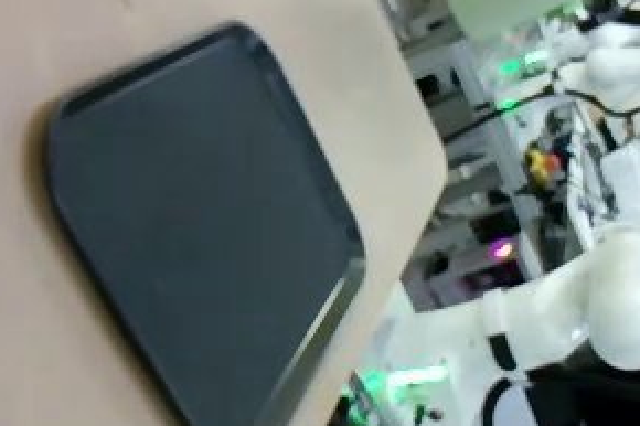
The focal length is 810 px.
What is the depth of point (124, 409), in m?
0.431
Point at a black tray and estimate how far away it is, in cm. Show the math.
Position in the image: (204, 213)
Edges: (132, 69), (299, 403)
Span in pixels = √((299 − 132)² + (403 − 69)²) = 373 px
True span ≈ 26.5 cm
Depth = focal length × true span / span in pixels = 810 × 26.5 / 373 = 57.5 cm
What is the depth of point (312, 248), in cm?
69.0
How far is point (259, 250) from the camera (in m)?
0.613
